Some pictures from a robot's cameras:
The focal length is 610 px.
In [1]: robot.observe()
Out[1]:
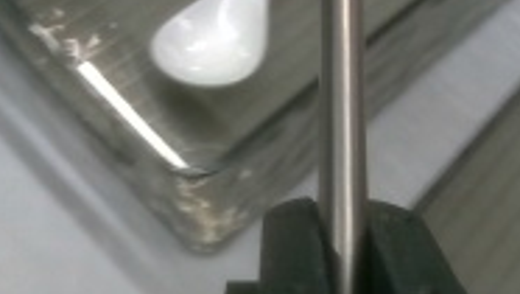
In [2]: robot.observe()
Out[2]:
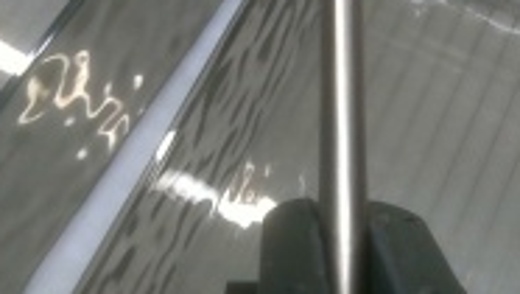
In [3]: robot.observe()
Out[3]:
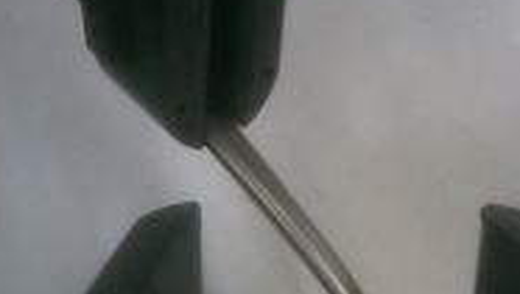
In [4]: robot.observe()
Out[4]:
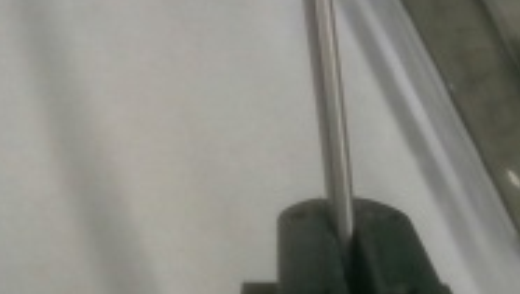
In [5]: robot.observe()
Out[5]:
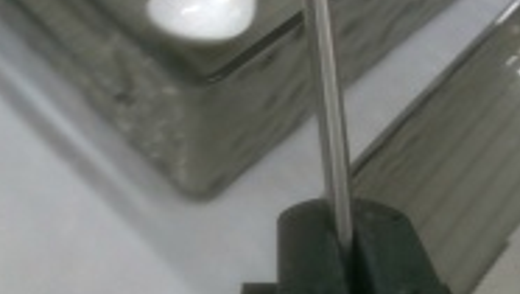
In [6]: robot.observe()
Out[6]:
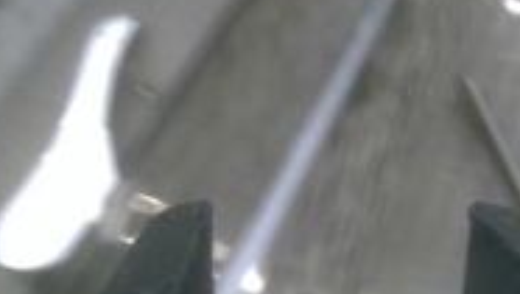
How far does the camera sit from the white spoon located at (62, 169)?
9.4 in.
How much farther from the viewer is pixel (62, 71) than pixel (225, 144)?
4.1 in.
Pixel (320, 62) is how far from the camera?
It's about 9.1 in away.
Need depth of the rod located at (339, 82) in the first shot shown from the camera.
3.6 in.
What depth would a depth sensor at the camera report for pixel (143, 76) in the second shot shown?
Looks like 8.5 in.
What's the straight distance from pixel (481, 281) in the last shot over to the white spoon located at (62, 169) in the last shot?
Straight line: 7.2 in.
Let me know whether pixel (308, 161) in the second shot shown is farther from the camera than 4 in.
Yes.
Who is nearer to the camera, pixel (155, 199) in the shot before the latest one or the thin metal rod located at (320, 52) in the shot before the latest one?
The thin metal rod located at (320, 52) in the shot before the latest one is nearer the lens.
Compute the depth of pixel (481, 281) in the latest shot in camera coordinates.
I'd say 3.6 in.
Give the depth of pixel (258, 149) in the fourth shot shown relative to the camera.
7.1 in.
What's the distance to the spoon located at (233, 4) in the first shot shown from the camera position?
That's 10.5 in.
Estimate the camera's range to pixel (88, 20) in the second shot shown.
Its depth is about 6.6 in.
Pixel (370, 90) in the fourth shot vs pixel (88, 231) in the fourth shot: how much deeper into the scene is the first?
Looks like 1.9 in.
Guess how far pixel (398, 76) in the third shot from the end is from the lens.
8.3 in or so.
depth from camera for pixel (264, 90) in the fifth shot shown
Pixel (264, 90) in the fifth shot shown sits about 8.1 in away.
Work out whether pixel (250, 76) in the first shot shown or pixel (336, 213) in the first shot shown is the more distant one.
Pixel (250, 76) in the first shot shown is further.
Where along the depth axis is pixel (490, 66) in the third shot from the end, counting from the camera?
I'd estimate 7.5 in.
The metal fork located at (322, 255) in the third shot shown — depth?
4.4 in.
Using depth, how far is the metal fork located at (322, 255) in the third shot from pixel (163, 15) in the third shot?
That's roughly 2.0 in.
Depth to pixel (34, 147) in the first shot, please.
9.8 in from the camera.
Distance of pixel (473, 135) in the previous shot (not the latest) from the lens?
10.6 in, roughly.
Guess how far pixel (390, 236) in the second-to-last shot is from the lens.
3.5 in from the camera.
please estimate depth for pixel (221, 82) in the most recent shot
Its depth is about 7.0 in.
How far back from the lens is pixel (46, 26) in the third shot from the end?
Around 6.9 in.
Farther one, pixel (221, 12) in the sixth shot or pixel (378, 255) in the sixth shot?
Looks like pixel (221, 12) in the sixth shot.
